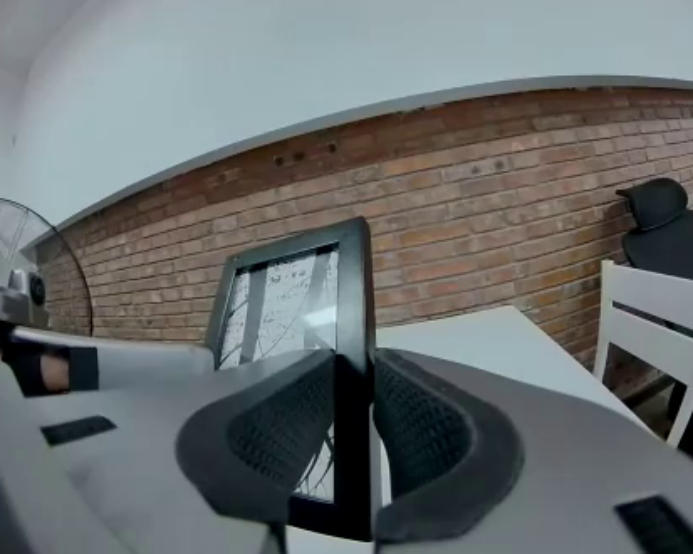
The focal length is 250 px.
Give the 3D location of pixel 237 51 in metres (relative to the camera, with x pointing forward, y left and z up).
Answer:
(0.621, 0.386, 0.754)

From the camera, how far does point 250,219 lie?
0.879 meters

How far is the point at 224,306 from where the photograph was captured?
15.8cm

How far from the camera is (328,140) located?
77.4 centimetres

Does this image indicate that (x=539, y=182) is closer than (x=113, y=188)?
Yes

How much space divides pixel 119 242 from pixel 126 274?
16.6cm

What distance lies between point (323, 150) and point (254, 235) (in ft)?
1.294

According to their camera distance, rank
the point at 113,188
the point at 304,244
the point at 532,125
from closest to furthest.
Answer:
the point at 304,244 → the point at 532,125 → the point at 113,188

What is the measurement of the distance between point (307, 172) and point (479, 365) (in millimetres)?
752

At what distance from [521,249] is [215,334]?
34.88 inches

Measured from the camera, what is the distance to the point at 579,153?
629 millimetres

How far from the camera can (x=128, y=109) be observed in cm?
73.6

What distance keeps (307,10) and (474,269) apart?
103.2 centimetres

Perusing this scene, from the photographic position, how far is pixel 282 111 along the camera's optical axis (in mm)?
647

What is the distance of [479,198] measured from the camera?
0.731 meters

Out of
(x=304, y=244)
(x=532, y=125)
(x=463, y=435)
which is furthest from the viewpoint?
(x=532, y=125)

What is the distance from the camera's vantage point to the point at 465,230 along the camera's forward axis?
75.8cm

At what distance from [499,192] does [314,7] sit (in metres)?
0.879

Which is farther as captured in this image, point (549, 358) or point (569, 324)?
point (569, 324)

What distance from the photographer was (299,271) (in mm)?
145

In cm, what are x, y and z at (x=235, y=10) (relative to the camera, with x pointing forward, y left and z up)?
(58.3, 42.6, 95.7)

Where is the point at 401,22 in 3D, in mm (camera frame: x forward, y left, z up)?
(527, -171, 759)

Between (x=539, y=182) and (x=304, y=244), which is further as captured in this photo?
(x=539, y=182)
